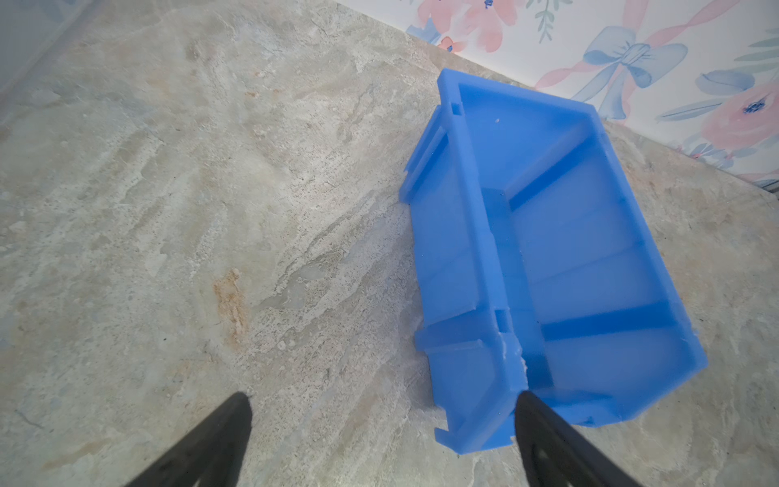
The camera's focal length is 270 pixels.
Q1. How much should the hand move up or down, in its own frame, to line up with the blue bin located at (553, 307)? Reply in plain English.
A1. The gripper's vertical error to the blue bin located at (553, 307), expressed in its own frame, is 8.1 centimetres down.

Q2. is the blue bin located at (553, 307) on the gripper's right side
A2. Yes.

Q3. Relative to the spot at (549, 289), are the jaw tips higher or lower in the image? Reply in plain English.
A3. In the image, the jaw tips appear lower than the spot at (549, 289).

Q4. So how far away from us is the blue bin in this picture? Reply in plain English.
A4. By my estimate, the blue bin is 26.5 centimetres from the camera.

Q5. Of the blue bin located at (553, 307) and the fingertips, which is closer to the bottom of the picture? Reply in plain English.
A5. The fingertips are closer to the bottom edge than the blue bin located at (553, 307).

